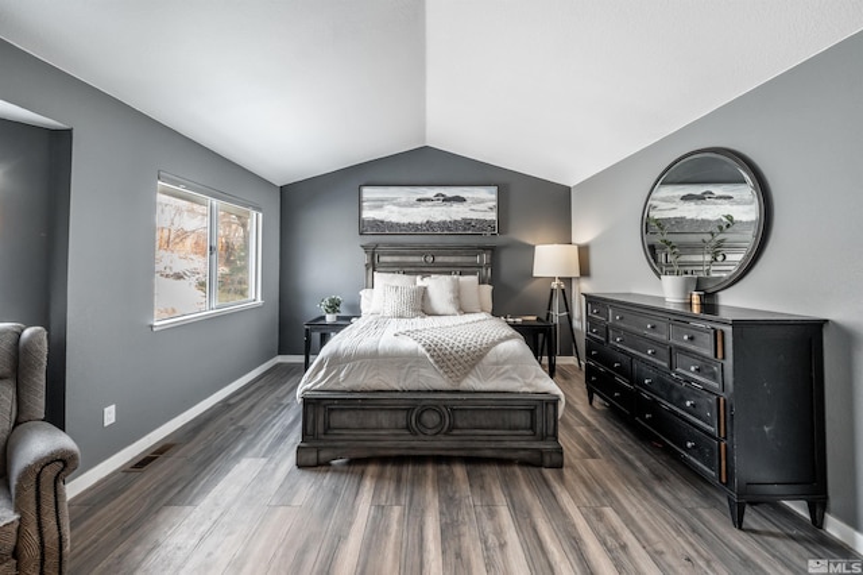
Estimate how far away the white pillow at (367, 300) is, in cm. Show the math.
Edges: (366, 288), (366, 316)
True size ≈ 33.1 cm
Size in pixels = 316 − 288 = 28 px
Focal length ≈ 380 px
Distance = focal length × true size ÷ size in pixels = 380 × 33.1 ÷ 28 = 449.2 cm
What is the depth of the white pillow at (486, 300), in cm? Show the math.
Edges: (485, 283), (485, 312)
True size ≈ 35.1 cm
Size in pixels = 312 − 283 = 29 px
Distance = focal length × true size ÷ size in pixels = 380 × 35.1 ÷ 29 = 459.9 cm
